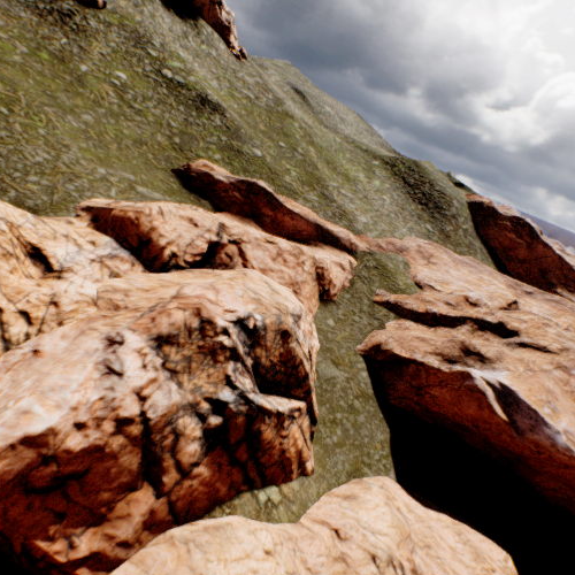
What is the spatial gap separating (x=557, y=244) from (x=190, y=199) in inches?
3115

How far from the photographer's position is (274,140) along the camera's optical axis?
153ft

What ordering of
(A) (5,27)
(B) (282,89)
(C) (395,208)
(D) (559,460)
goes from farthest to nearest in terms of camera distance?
(B) (282,89), (C) (395,208), (A) (5,27), (D) (559,460)

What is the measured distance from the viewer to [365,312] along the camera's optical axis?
3134cm

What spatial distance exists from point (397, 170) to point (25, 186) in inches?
2048

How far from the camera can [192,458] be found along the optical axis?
13.4 metres

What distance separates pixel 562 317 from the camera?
1719 inches

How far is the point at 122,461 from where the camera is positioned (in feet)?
40.6

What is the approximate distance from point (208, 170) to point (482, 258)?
43328 millimetres

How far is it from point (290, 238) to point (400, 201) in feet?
90.3

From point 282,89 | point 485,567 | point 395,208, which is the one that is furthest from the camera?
point 282,89

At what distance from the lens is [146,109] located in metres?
36.8

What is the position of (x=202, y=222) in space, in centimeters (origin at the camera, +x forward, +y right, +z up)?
(2494, -555, 422)

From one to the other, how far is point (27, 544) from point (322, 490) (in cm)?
1260

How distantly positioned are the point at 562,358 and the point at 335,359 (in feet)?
63.2

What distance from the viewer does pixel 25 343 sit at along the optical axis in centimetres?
1530

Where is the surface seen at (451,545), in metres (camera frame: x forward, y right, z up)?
(17.16, 8.16, -12.85)

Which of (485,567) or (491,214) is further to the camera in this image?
(491,214)

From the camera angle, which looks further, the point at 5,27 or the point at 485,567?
the point at 5,27

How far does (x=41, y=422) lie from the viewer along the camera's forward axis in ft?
36.0

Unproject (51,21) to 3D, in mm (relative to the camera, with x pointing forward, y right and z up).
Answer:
(37840, -22457, 25231)

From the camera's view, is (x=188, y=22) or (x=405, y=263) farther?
(x=188, y=22)

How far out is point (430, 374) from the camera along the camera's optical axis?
937 inches
